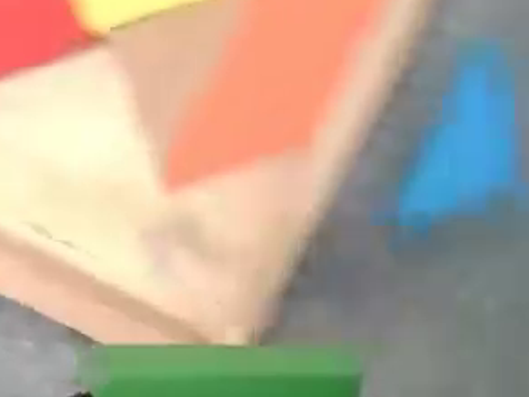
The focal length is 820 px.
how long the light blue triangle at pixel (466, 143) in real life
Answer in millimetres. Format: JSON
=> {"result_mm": 37}
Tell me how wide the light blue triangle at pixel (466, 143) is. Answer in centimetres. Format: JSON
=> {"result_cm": 2.4}
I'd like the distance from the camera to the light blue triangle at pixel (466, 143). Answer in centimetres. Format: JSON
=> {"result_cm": 19.3}
